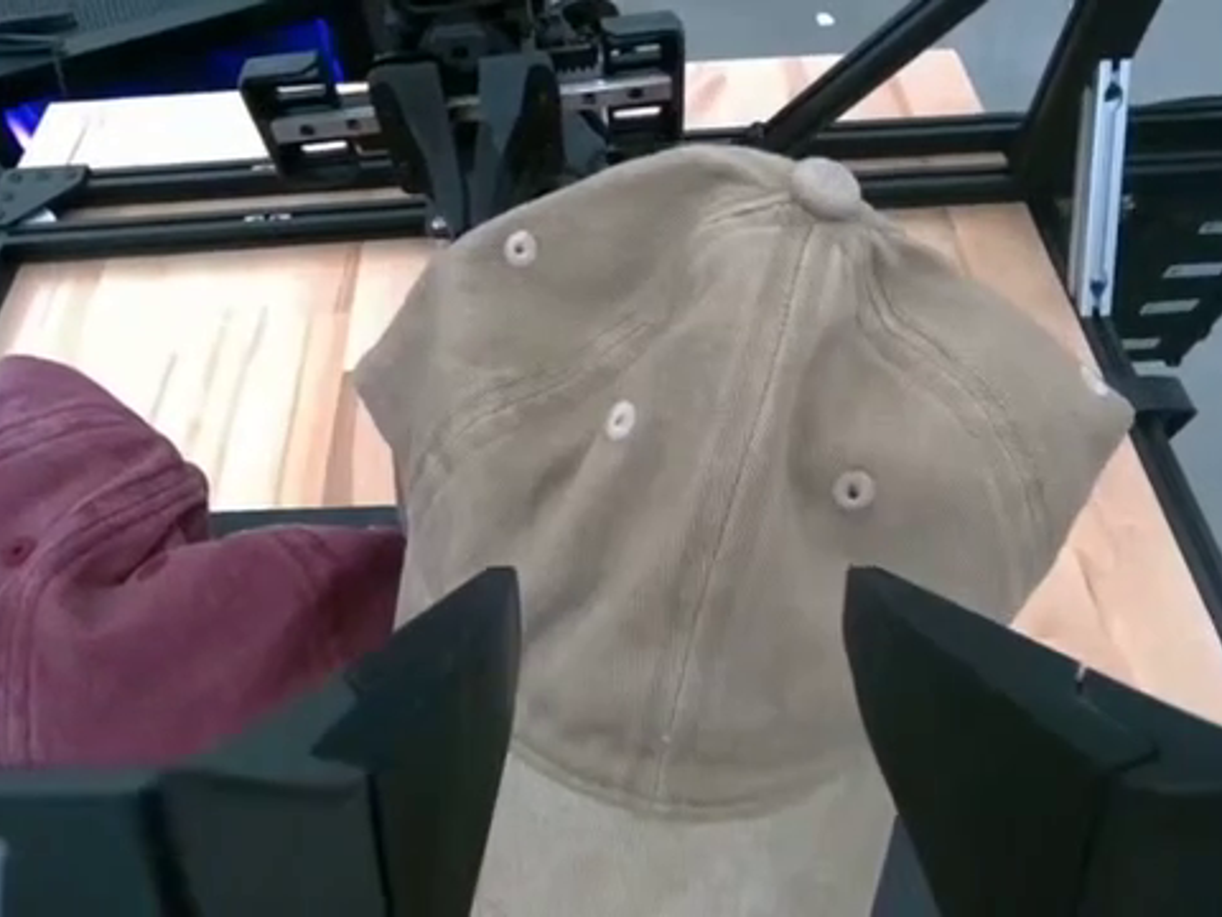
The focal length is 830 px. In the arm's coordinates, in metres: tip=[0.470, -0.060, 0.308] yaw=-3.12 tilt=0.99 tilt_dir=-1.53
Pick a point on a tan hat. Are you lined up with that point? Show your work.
Tan hat: at (714, 403)
Where the gripper would land if it went straight down: (677, 792)
Gap right in the picture ≈ 0.009 m
Gap up in the picture ≈ 0.061 m
Picture right, in the arm's axes = (cos(yaw), sin(yaw)) = (cos(-3.12), sin(-3.12)) = (-1.000, -0.022)
Picture up, in the arm's axes = (-sin(yaw), cos(yaw)) = (0.022, -1.000)
Move = gap right × picture right + gap up × picture up = 0.009 × (-1.000, -0.022) + 0.061 × (0.022, -1.000) = (-0.008, -0.061) m
New position = tip + move = (0.470, -0.060) + (-0.008, -0.061) = (0.462, -0.121) m
Distance to move = √((-0.008)² + (-0.061)²) = 0.062 m
Lined up (within 0.02 m)? 0.062 ≥ 0.02, so no
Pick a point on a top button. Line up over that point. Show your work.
Top button: at (826, 189)
Where the gripper would land if it went straight down: (677, 792)
Gap right in the picture ≈ 0.033 m
Gap up in the picture ≈ 0.095 m
Picture right, in the arm's axes = (cos(yaw), sin(yaw)) = (cos(-3.12), sin(-3.12)) = (-1.000, -0.022)
Picture up, in the arm's axes = (-sin(yaw), cos(yaw)) = (0.022, -1.000)
Move = gap right × picture right + gap up × picture up = 0.033 × (-1.000, -0.022) + 0.095 × (0.022, -1.000) = (-0.031, -0.096) m
New position = tip + move = (0.470, -0.060) + (-0.031, -0.096) = (0.439, -0.156) m
Distance to move = √((-0.031)² + (-0.096)²) = 0.101 m
Lined up before moving (within 0.02 m)? 0.101 ≥ 0.02, so no
